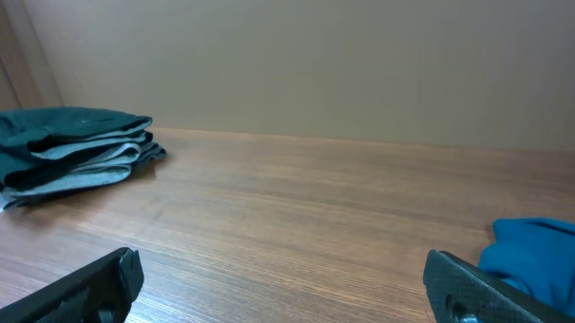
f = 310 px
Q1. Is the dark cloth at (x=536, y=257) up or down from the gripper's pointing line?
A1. down

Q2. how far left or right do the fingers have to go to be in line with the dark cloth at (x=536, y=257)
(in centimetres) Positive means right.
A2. 23.3

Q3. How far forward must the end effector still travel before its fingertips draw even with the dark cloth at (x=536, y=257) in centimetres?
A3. 14.5

